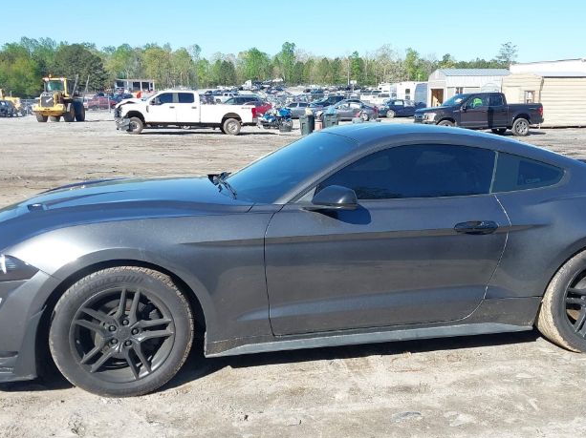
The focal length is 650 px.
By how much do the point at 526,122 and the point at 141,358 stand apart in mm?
26890

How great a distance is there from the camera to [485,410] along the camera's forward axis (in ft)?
11.4

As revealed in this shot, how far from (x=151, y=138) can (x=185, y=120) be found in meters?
3.61

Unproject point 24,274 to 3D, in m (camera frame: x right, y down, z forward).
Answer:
(-1.39, 0.29, 3.41)

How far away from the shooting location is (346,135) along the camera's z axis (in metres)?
4.29

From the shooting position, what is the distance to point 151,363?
11.9 feet

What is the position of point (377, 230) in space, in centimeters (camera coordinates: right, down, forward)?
(49, 7, 377)

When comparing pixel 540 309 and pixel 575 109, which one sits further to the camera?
pixel 575 109

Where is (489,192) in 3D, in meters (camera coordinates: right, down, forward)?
(1.25, -0.17, 4.08)

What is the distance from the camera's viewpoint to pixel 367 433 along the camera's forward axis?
3.24m

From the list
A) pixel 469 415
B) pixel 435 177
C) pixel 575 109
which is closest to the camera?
pixel 469 415

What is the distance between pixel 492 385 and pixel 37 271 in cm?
261

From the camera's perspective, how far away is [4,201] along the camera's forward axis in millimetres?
10061

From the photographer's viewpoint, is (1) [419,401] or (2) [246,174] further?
(2) [246,174]

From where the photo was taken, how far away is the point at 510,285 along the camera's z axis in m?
4.03

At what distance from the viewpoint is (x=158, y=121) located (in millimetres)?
27972

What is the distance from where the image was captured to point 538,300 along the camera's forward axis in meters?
4.11

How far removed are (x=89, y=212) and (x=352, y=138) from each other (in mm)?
1670

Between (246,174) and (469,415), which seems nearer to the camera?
(469,415)

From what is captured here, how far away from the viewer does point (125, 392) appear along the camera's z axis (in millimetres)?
3587

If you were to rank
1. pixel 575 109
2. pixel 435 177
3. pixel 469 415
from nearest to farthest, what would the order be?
pixel 469 415 → pixel 435 177 → pixel 575 109

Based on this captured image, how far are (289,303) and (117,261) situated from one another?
3.19 feet

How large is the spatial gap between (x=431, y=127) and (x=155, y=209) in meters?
1.90
